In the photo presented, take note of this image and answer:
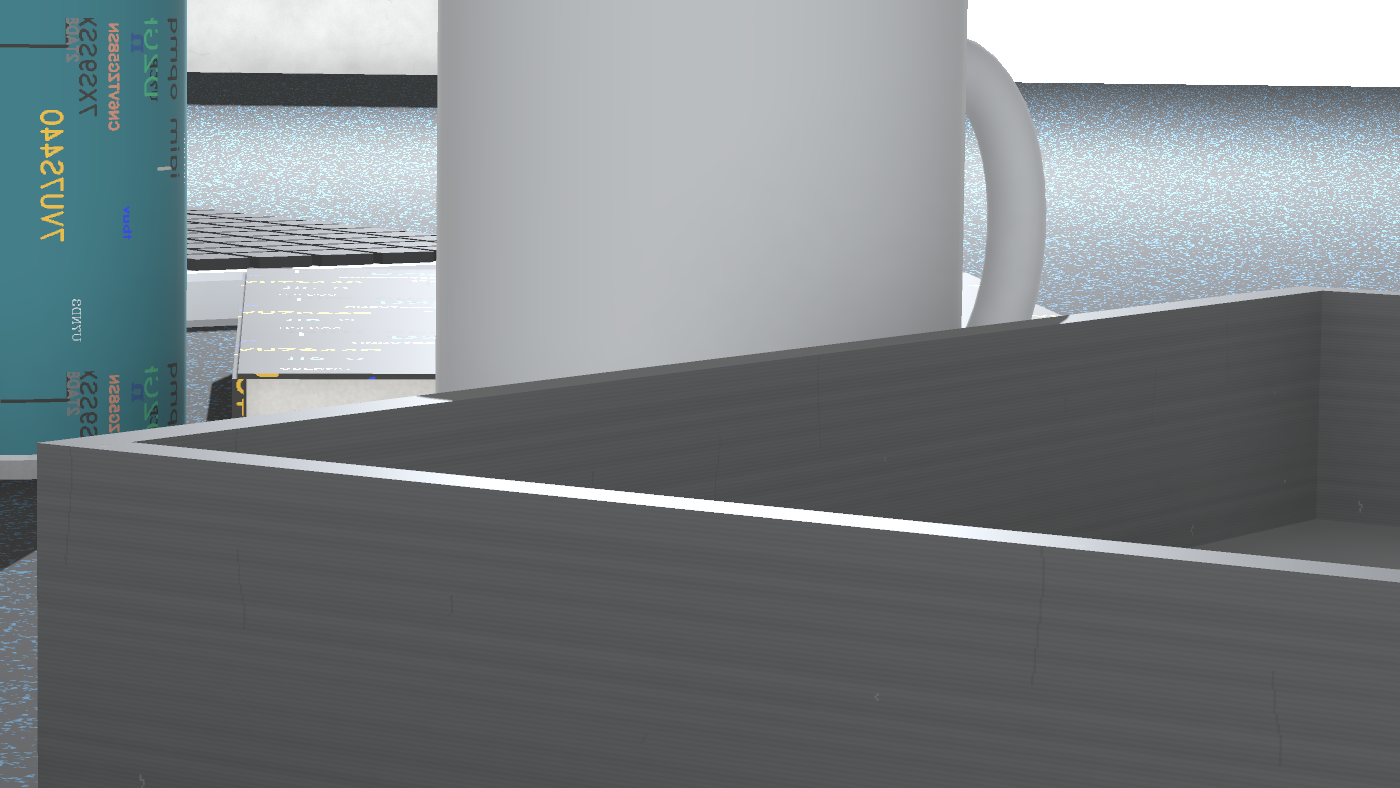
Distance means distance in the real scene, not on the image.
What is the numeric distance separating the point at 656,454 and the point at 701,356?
2.82 inches

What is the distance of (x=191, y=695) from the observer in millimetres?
447

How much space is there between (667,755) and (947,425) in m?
0.198

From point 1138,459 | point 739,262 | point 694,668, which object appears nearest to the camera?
point 694,668

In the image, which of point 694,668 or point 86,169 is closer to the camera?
point 694,668

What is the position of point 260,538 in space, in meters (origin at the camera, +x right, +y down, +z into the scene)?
(-0.046, 0.015, 0.440)

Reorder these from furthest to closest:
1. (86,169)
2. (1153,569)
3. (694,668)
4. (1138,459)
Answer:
(86,169) > (1138,459) > (694,668) > (1153,569)

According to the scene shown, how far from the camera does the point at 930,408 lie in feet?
1.964

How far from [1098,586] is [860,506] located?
0.203 metres

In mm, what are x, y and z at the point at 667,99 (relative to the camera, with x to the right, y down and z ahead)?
(-5, -43, 609)

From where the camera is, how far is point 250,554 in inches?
17.34

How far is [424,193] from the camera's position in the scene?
1.720 meters

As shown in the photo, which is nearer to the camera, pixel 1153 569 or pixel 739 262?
pixel 1153 569

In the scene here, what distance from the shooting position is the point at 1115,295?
4.023 feet

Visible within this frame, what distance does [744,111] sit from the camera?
610 millimetres

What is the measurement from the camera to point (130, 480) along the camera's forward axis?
17.69 inches

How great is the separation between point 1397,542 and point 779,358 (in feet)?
0.504

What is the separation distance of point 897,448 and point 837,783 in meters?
0.194

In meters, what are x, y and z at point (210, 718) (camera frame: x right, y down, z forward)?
(-0.052, 0.035, 0.445)

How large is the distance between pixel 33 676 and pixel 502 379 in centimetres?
10.2

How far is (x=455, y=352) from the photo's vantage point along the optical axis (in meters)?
0.636

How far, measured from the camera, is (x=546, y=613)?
0.419 meters

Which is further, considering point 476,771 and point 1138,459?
point 1138,459
